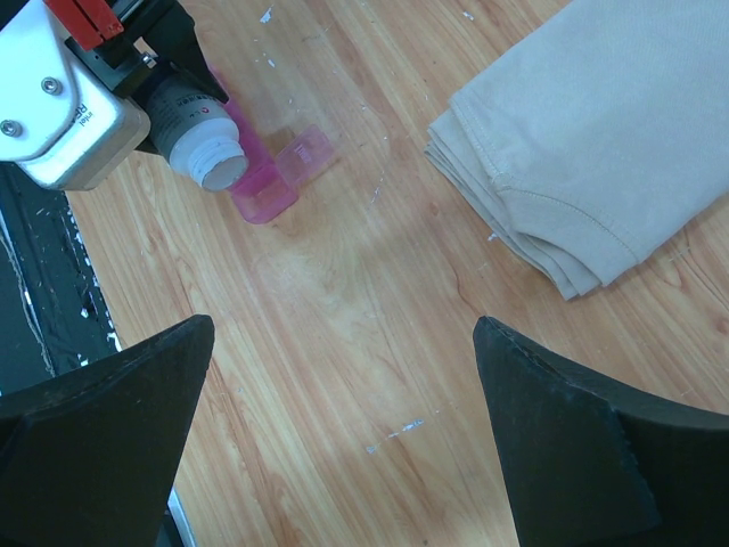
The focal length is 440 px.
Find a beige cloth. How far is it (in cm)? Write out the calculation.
Location: (586, 145)
Edge pixels: (537, 31), (693, 215)
Size in the image = sqrt((693 - 537)**2 + (215 - 31)**2) = 241 px
Actual size ~ 14.4 cm
Distance = focal length * actual size / size in the image = 440 * 14.4 / 241 = 26.3 cm
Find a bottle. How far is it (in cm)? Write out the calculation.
Location: (196, 136)
Edge pixels: (165, 157), (219, 103)
Size in the image = sqrt((219 - 165)**2 + (157 - 103)**2) = 76 px
Actual size ~ 4.8 cm
Distance = focal length * actual size / size in the image = 440 * 4.8 / 76 = 27.8 cm
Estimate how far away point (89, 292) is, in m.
0.360
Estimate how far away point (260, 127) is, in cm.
34.3
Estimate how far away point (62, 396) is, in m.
0.082
